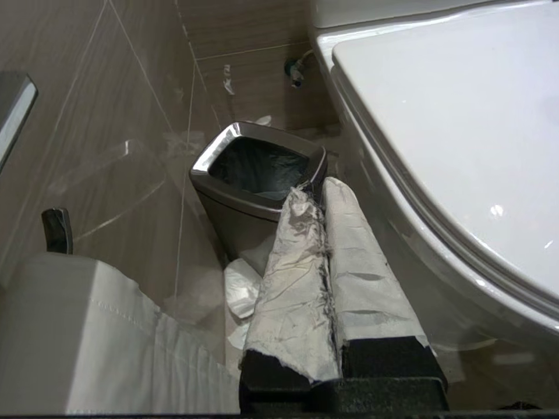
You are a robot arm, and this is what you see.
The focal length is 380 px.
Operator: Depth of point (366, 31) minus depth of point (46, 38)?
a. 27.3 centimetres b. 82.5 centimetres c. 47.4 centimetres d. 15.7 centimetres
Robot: a
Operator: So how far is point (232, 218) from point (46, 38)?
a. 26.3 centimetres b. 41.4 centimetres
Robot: b
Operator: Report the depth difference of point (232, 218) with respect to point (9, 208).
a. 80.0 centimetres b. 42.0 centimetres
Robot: b
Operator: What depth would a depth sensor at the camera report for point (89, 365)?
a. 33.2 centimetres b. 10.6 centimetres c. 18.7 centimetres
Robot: c
